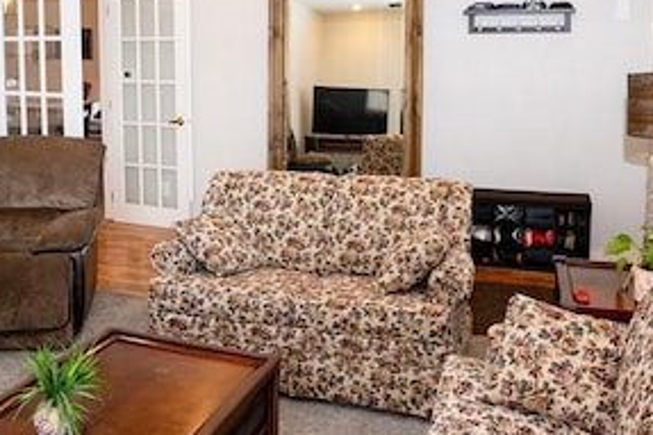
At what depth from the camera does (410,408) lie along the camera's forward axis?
10.1 ft

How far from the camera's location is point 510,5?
4.93m

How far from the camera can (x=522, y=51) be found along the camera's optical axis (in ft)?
16.4

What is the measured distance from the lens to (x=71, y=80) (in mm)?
4736

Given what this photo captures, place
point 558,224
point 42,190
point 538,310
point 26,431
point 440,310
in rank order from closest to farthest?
point 26,431 < point 538,310 < point 440,310 < point 42,190 < point 558,224

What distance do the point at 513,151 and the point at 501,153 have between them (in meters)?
0.08

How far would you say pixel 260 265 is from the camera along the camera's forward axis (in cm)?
354

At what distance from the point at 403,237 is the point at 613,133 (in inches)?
91.3

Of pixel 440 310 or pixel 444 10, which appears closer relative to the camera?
pixel 440 310

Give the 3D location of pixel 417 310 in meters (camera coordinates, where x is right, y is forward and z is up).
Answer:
(0.35, 2.99, -0.36)

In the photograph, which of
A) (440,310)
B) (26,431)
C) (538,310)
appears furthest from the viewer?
(440,310)

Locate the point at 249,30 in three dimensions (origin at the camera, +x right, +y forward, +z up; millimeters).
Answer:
(-618, 5508, 1483)

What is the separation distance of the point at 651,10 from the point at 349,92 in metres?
2.11

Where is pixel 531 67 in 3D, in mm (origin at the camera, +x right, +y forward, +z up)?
(1402, 5017, 1053)

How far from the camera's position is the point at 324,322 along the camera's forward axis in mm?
3058

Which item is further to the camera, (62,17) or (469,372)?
(62,17)

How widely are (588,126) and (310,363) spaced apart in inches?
114

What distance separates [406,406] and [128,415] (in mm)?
1370

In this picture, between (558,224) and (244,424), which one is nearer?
(244,424)

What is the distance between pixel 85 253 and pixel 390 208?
1.57m

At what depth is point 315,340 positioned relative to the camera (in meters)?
3.09

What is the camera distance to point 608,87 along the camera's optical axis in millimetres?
4932

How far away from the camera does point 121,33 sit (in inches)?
229
